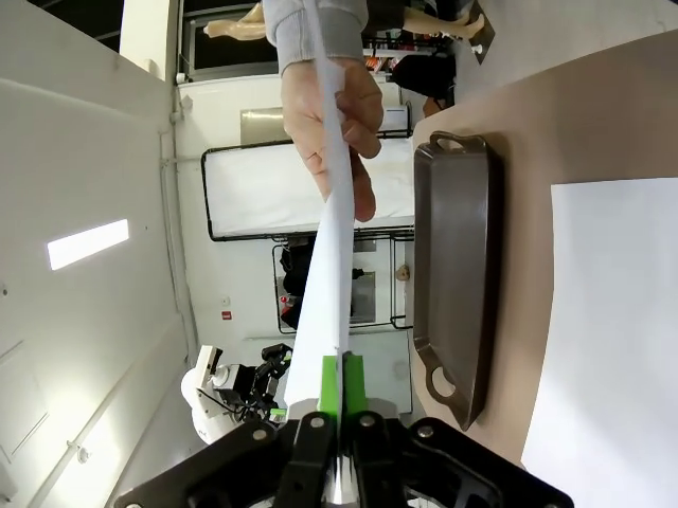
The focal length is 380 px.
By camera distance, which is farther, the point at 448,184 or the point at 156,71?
the point at 156,71

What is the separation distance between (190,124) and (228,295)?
6.756ft

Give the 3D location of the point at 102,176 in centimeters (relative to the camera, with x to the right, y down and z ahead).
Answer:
(-186.0, -67.7, 249.6)

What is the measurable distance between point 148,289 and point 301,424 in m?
3.74

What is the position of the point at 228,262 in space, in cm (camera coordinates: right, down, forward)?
(-132.9, -0.8, 431.1)

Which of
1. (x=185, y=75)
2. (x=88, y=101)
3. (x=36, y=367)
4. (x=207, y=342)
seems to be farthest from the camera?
(x=207, y=342)

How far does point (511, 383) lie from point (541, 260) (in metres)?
0.16

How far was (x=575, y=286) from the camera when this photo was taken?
0.922ft

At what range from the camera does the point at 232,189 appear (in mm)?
3902

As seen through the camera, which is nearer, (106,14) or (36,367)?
(36,367)

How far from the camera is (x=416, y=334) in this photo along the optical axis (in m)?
0.72

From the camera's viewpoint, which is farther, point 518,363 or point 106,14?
point 106,14

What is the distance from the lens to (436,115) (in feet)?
1.91

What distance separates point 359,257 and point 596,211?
4.05 m

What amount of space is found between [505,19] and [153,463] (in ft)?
13.88

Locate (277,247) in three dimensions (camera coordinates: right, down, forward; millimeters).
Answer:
(-738, -186, 4255)

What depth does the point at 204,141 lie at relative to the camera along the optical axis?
3938mm

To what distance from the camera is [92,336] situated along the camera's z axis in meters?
2.29

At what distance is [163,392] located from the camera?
3.38 meters

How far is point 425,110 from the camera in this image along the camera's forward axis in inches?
126.59

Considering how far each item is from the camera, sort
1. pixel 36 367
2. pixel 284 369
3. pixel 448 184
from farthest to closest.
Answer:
pixel 36 367
pixel 284 369
pixel 448 184

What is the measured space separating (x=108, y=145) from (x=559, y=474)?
3.29 m

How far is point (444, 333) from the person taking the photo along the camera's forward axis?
0.62 m
